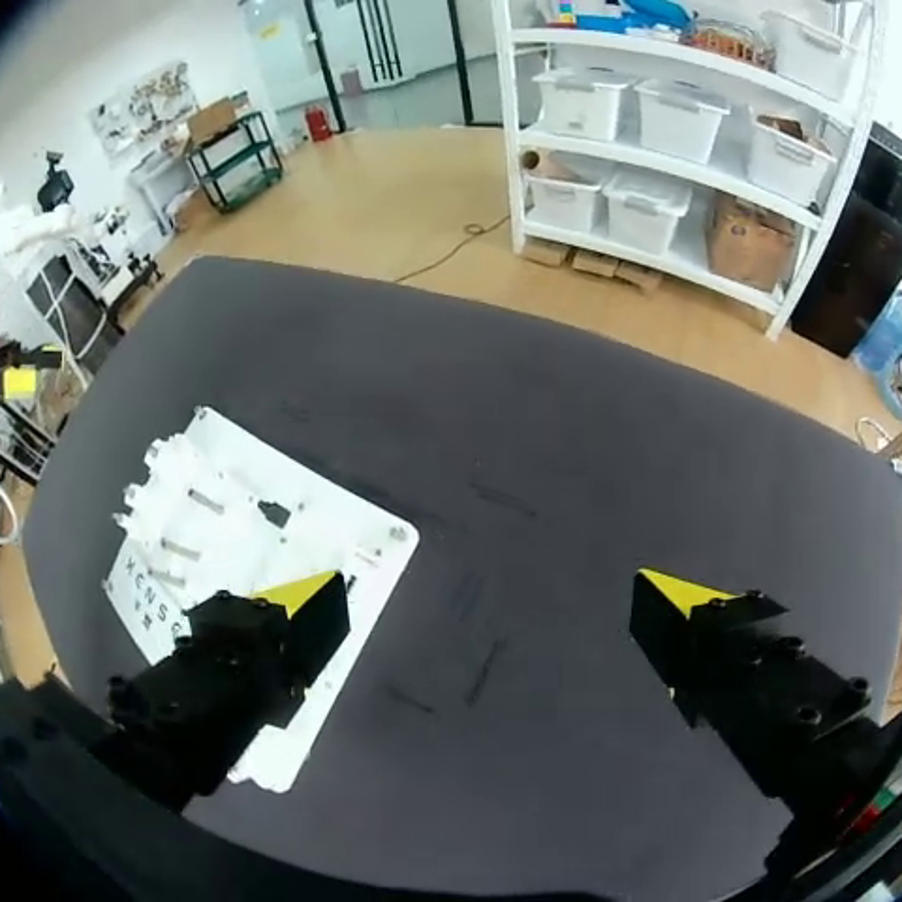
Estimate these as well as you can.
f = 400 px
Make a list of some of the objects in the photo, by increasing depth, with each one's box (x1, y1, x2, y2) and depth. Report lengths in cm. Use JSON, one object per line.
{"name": "white plastic board", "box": [105, 408, 419, 791], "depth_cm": 27.9}
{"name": "white shelf", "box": [519, 124, 821, 229], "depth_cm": 86.2}
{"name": "cardboard box", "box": [708, 194, 795, 291], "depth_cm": 101.6}
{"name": "white storage bin", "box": [603, 169, 693, 256], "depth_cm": 108.0}
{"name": "white storage bin", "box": [524, 152, 614, 231], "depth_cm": 120.9}
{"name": "white shelf", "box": [524, 210, 782, 316], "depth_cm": 121.8}
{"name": "cardboard box", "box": [571, 250, 618, 278], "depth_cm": 136.9}
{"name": "cardboard box", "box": [522, 239, 573, 269], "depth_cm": 142.9}

